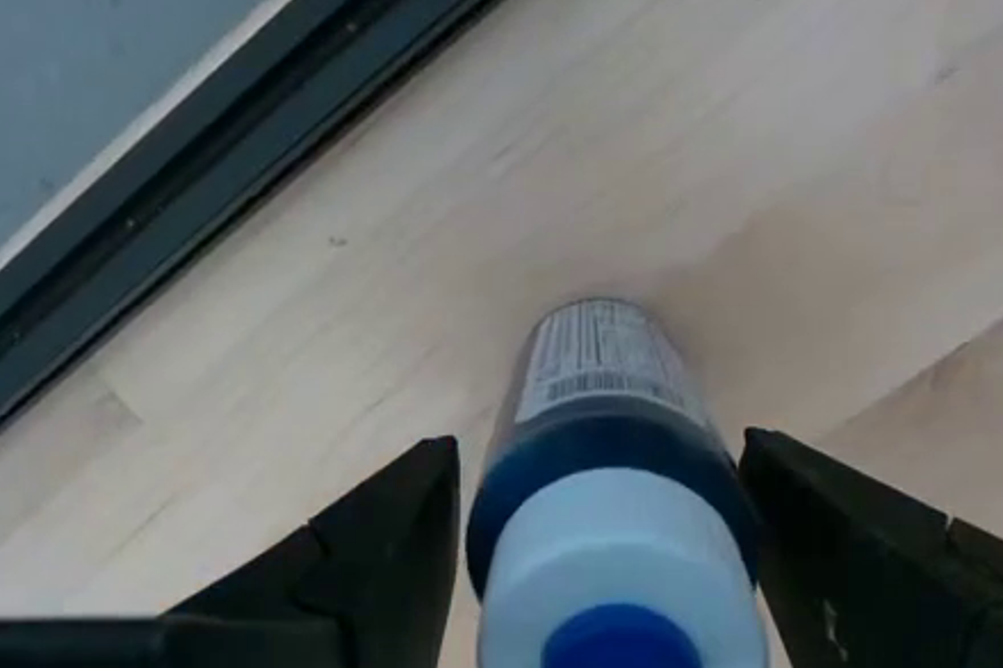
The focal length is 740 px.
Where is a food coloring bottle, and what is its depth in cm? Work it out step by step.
Position in the image: (605, 484)
Edge pixels: (469, 525), (751, 504)
Size in pixels = sqrt((751 - 469)^2 + (525 - 504)^2) = 283 px
Actual size ≈ 3.0 cm
Distance from the camera = focal length * actual size / size in pixels = 740 * 3.0 / 283 = 7.8 cm
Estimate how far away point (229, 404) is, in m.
0.163
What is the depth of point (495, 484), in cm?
8.1
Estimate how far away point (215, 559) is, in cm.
17.1
